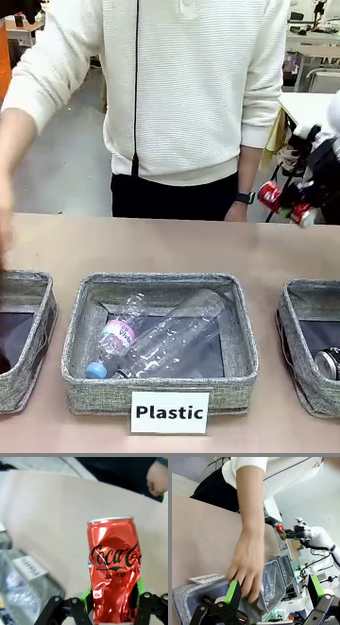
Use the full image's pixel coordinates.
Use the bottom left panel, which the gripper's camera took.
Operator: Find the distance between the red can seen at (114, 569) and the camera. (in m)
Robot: about 0.101 m
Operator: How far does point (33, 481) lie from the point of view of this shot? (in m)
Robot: about 0.460 m
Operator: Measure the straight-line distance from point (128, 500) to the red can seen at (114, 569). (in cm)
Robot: about 21.8 cm
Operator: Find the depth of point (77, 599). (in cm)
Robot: about 9.9 cm
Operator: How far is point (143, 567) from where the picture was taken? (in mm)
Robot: about 245 mm
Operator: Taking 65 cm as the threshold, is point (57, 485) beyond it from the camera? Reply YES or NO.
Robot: NO
